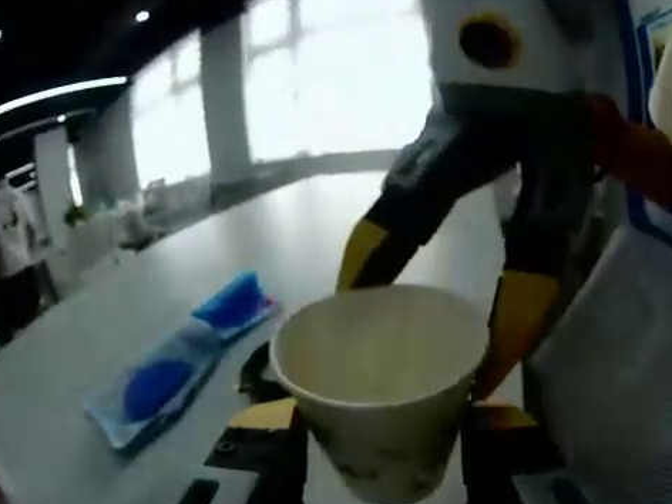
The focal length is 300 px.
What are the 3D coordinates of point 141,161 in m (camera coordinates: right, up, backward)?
(-2.862, 1.338, -3.596)

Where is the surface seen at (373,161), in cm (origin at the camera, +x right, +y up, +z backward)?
(28.2, 71.5, -229.9)

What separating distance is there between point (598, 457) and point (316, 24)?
9.486 feet

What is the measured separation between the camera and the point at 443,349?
11.0cm

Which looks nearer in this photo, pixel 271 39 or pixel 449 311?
pixel 449 311

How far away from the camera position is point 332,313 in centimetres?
12.1

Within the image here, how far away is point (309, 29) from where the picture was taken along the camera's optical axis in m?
2.093

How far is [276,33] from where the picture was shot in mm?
2216

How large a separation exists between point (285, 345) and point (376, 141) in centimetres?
234.5

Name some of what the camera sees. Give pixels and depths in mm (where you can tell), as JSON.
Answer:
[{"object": "dark cable coil", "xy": [256, 368]}, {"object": "pale round table", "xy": [98, 368]}, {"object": "blue pouch", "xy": [235, 301], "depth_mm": 448}]

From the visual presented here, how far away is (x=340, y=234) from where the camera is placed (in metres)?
0.779

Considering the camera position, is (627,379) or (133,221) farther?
(133,221)

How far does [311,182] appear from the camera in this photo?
69.73 inches

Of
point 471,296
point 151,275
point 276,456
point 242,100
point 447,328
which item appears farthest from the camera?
point 242,100

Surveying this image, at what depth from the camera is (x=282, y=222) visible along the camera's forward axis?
38.86 inches

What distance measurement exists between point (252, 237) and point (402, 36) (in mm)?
1997

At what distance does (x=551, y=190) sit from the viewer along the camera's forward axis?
0.308 ft

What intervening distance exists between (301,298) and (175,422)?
0.935 ft
